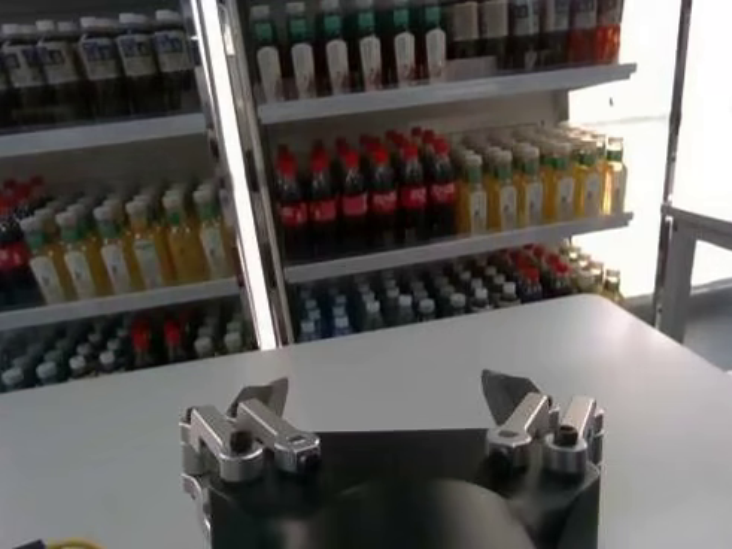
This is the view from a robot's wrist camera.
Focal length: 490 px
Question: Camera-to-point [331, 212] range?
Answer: 3.7 feet

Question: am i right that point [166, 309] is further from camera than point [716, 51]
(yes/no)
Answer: no

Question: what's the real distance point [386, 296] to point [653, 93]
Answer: 4.3 feet

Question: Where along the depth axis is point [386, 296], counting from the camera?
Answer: 4.2 feet

